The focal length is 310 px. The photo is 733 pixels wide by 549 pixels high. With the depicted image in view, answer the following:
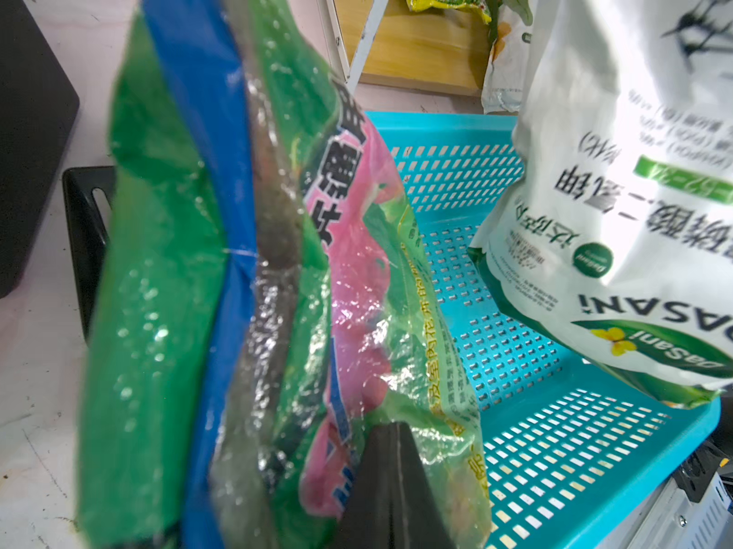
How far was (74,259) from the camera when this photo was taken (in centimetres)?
19.3

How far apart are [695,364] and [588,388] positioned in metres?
0.170

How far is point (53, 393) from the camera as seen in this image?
0.196 m

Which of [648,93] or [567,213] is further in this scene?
[567,213]

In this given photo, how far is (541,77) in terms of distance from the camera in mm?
141

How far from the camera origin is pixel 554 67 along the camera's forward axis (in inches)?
5.30

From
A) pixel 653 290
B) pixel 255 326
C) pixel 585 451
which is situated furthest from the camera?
pixel 585 451

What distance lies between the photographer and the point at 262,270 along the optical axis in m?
0.074

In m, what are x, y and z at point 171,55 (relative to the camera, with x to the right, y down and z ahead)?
(-0.039, -0.042, 0.064)

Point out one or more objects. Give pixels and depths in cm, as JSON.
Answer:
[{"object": "white fertilizer bag", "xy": [668, 214], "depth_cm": 12.2}]

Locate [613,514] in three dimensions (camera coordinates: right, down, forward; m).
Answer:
(0.150, 0.136, 0.178)

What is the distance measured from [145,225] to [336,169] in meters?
0.048

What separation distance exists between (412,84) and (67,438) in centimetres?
37.1

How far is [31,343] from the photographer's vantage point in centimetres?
19.8

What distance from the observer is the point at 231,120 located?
0.067 meters

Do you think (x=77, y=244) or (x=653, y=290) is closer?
(x=653, y=290)

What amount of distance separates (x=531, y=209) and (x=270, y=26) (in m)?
0.145

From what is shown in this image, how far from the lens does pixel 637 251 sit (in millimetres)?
133
